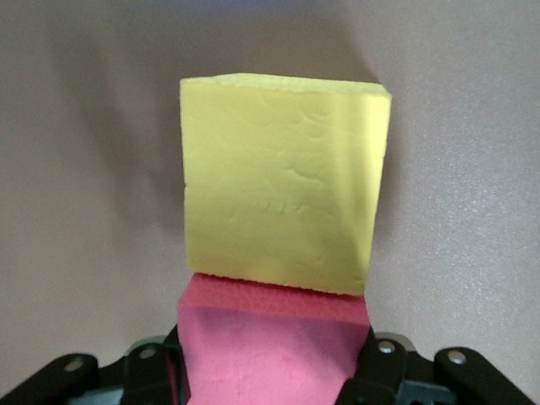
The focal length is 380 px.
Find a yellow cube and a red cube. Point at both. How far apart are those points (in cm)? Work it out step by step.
Yellow cube: pixel (281, 186), depth: about 11.2 cm
Red cube: pixel (271, 348), depth: about 12.1 cm
Gap in the image plane: about 5.3 cm
Depth gap = 12.1 - 11.2 = 0.9 cm
Total distance = sqrt(gap in the image plane^2 + depth gap^2) = sqrt(5.3^2 + 0.9^2) = 5.4 cm
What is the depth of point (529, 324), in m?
0.174
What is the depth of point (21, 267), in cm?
21.2
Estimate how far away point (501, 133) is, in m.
0.153
